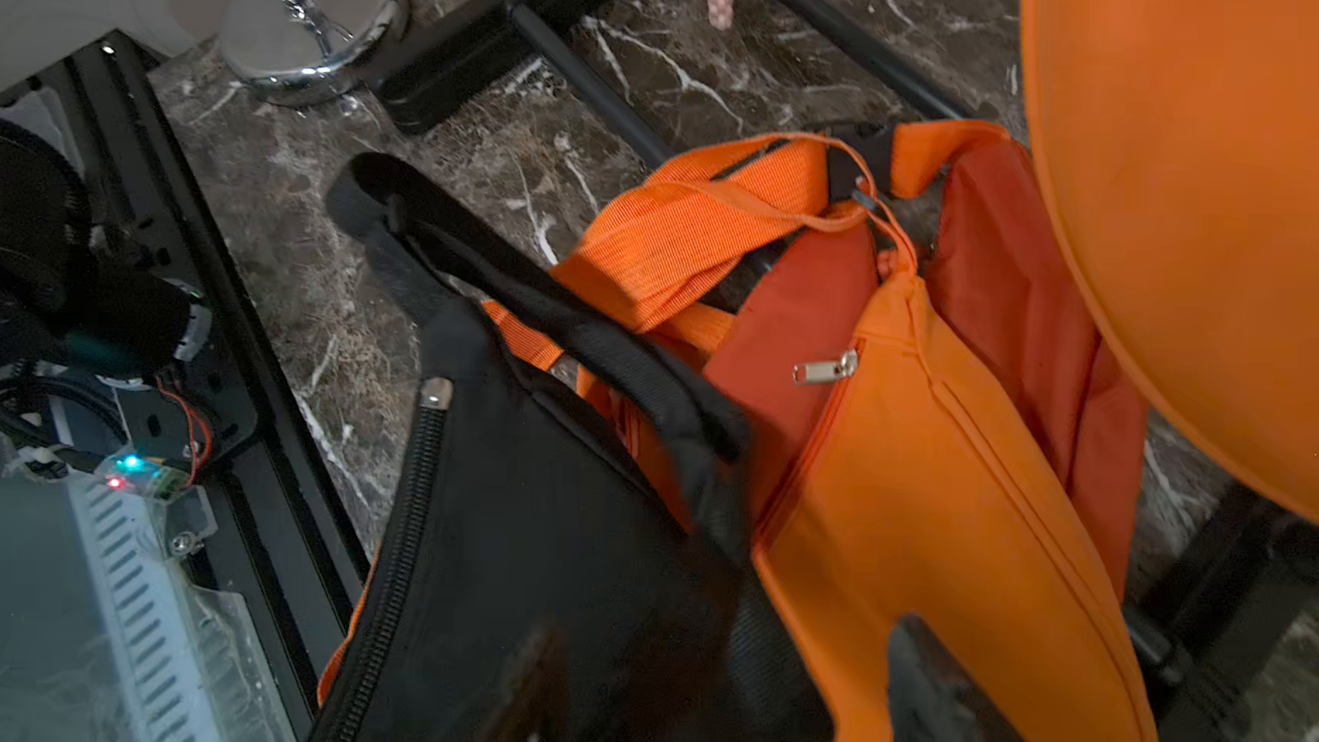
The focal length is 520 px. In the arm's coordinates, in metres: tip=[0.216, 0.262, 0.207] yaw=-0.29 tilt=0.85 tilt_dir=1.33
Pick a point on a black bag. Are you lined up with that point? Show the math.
Black bag: pixel (530, 666)
Going straight down, the gripper lands at: (750, 604)
Offset right in the picture: about -0.029 m
Offset up in the picture: about 0.000 m
Picture right, in the arm's axes = (cos(yaw), sin(yaw)) = (cos(-0.29), sin(-0.29)) = (0.958, -0.286)
Picture up, in the arm's axes = (-sin(yaw), cos(yaw)) = (0.286, 0.958)
Move = offset right * picture right + offset up * picture up = -0.029 * (0.958, -0.286) + 0.000 * (0.286, 0.958) = (-0.028, 0.008) m
Goal = tip + move = (0.216, 0.262) + (-0.028, 0.008) = (0.188, 0.270) m
Length of the move = sqrt((-0.028)^2 + 0.008^2) = 0.029 m
Lined up (within 0.02 m)? 0.029 >= 0.02, so no
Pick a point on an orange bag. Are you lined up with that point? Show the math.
Orange bag: pixel (916, 515)
Going straight down, the gripper lands at: (750, 604)
Offset right in the picture: about 0.070 m
Offset up in the picture: about 0.034 m
Picture right, in the arm's axes = (cos(yaw), sin(yaw)) = (cos(-0.29), sin(-0.29)) = (0.958, -0.286)
Picture up, in the arm's axes = (-sin(yaw), cos(yaw)) = (0.286, 0.958)
Move = offset right * picture right + offset up * picture up = 0.070 * (0.958, -0.286) + 0.034 * (0.286, 0.958) = (0.077, 0.013) m
Goal = tip + move = (0.216, 0.262) + (0.077, 0.013) = (0.293, 0.275) m
Length of the move = sqrt(0.077^2 + 0.013^2) = 0.078 m
Lined up (within 0.02 m)? 0.078 >= 0.02, so no
